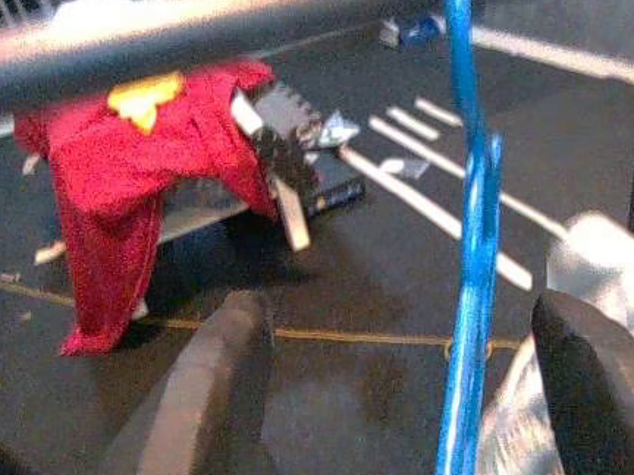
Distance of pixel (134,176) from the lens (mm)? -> Close to 1131 mm.
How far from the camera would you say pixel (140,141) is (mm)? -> Around 1177 mm.
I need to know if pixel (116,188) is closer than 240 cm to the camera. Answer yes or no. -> yes
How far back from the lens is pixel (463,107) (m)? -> Pixel (463,107) sits about 0.149 m away.
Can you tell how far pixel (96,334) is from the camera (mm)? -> The depth is 1341 mm.
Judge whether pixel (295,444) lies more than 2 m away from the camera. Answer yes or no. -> no
